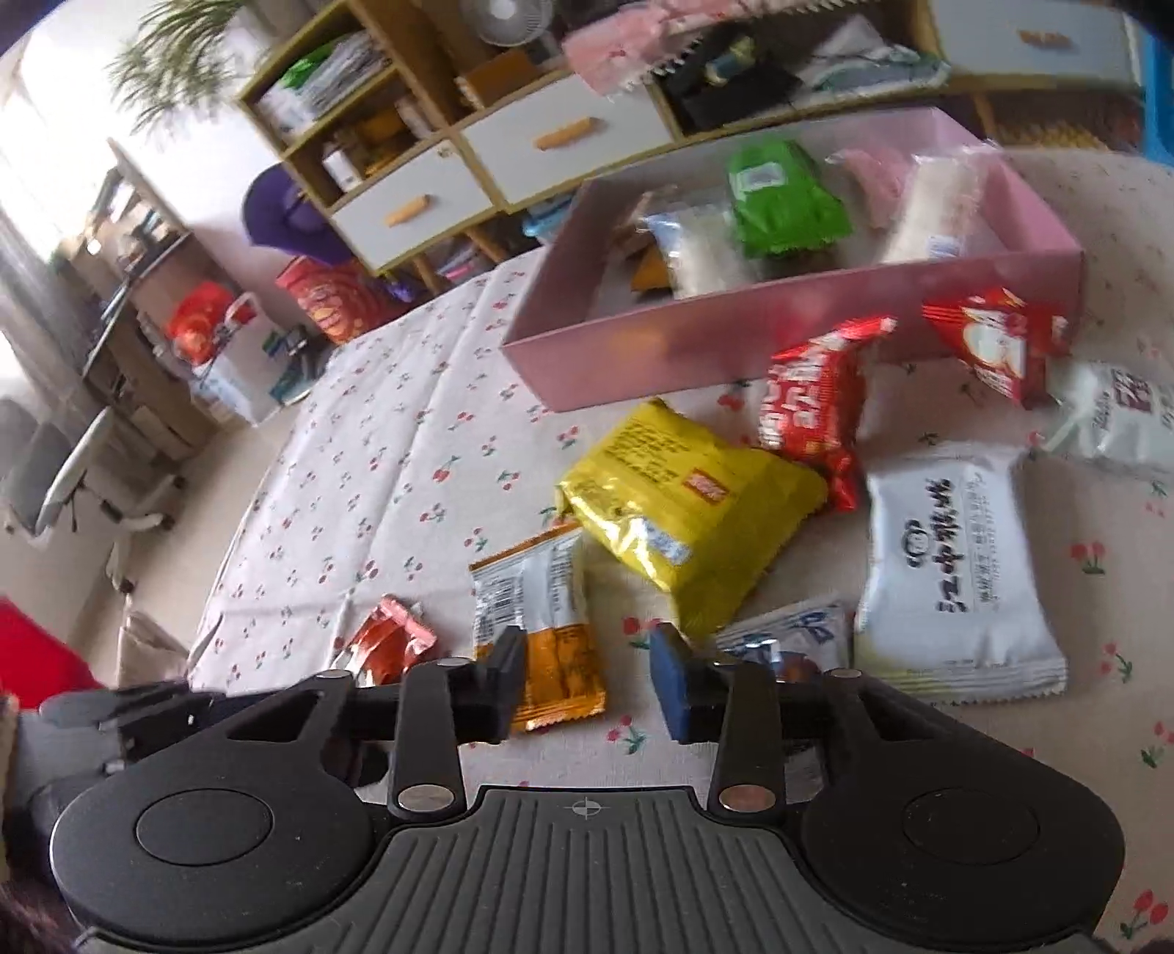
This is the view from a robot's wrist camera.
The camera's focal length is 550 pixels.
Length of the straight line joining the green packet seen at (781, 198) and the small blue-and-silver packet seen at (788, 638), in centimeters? The distance is about 20.3cm.
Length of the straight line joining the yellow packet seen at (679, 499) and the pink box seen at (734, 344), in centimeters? The distance is about 7.8cm.
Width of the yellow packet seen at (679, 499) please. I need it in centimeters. Close to 5.4cm.
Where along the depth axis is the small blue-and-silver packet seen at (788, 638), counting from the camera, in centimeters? Estimated at 14.6cm.
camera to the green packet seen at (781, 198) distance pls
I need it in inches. 8.7in.
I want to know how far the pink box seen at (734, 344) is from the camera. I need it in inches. The depth is 8.1in.
